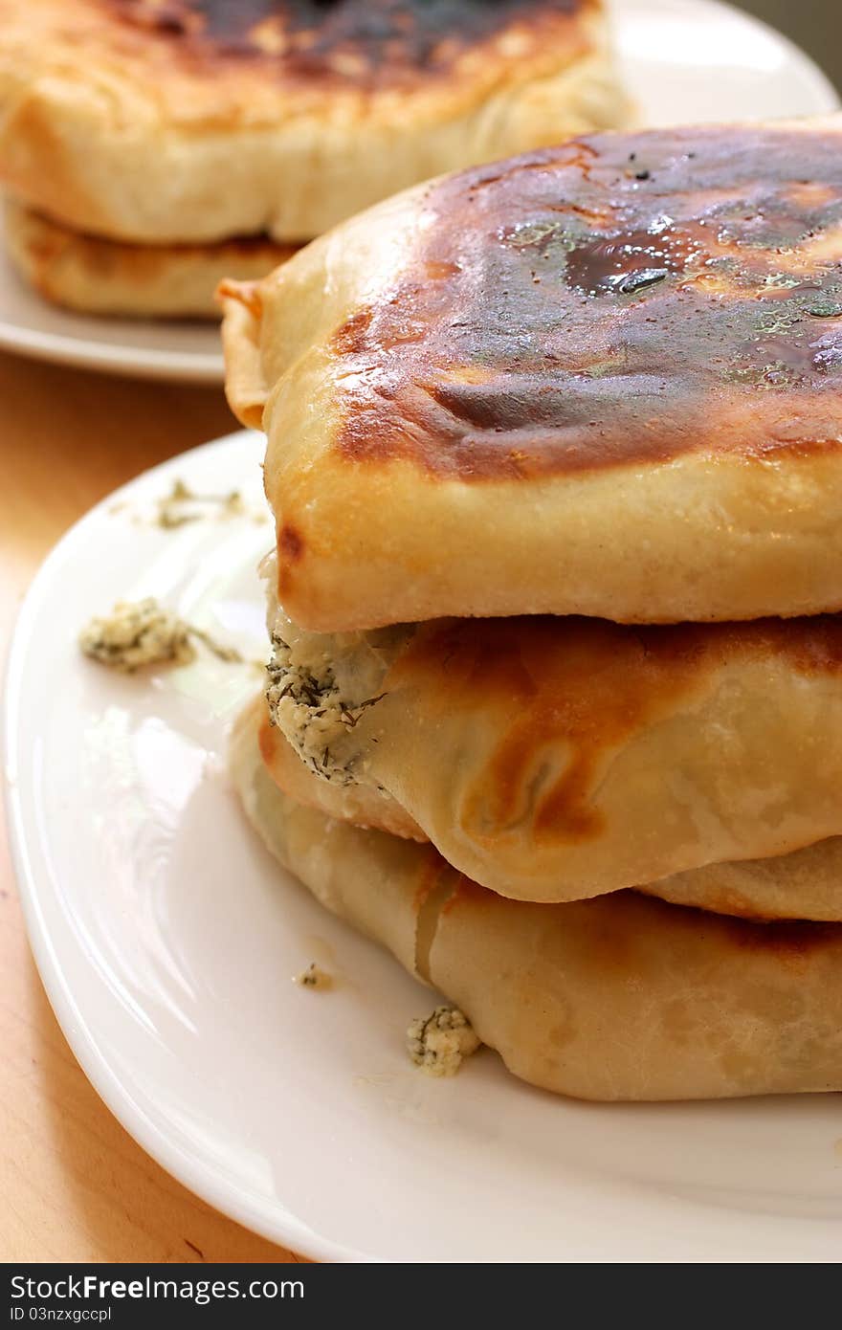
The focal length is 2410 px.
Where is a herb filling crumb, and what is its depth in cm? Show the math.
Location: (145, 637)
Edges: (80, 633), (238, 652)
Size in pixels = sqrt((238 - 80)**2 + (652 - 633)**2) = 159 px
Actual size ~ 2.7 cm
Distance = focal length * actual size / size in pixels = 2410 * 2.7 / 159 = 40.9 cm
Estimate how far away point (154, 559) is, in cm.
43.5
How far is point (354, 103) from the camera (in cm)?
53.8
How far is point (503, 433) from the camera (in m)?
0.315
